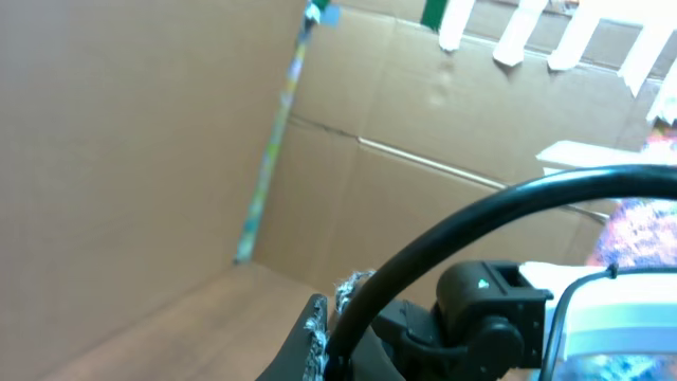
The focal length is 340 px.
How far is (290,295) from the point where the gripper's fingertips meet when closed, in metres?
0.854

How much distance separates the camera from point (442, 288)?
0.296 m

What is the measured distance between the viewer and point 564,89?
2.488 feet

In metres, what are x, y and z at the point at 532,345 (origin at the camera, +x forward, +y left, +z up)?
(0.248, -0.140, -0.112)

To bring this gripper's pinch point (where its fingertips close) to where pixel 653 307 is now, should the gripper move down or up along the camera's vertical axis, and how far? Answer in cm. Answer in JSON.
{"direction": "down", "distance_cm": 5.0}

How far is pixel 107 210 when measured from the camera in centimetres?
51.5

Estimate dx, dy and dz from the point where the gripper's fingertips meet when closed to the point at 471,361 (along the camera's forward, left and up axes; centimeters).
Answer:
(14.7, -9.5, -8.7)

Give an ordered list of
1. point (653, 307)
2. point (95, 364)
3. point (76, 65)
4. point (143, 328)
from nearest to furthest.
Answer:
point (653, 307) → point (76, 65) → point (95, 364) → point (143, 328)

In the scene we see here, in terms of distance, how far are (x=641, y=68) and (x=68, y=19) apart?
99.9 cm

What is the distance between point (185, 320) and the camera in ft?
2.302

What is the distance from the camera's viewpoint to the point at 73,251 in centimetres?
48.3

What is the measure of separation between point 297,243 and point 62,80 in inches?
26.90

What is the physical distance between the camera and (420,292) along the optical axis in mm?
909

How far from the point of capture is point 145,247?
2.010 ft

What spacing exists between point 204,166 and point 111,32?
0.991 feet

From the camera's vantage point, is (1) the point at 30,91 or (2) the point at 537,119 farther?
(2) the point at 537,119

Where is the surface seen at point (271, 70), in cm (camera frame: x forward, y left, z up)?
(79.9, 15.9, 28.2)

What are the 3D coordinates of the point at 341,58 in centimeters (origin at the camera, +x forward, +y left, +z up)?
(88.7, -0.4, 34.3)

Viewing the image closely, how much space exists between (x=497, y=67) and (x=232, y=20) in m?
0.586

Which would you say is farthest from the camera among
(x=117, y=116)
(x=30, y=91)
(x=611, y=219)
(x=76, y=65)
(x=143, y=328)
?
(x=611, y=219)

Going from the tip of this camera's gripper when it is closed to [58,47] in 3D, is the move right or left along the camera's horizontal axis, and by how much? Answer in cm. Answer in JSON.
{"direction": "left", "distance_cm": 31.8}

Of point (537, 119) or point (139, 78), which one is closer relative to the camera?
point (139, 78)

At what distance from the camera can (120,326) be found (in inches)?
24.23

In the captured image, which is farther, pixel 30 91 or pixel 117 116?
pixel 117 116

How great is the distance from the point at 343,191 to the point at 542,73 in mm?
543

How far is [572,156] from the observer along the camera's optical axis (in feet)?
2.527

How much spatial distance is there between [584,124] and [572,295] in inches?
26.07
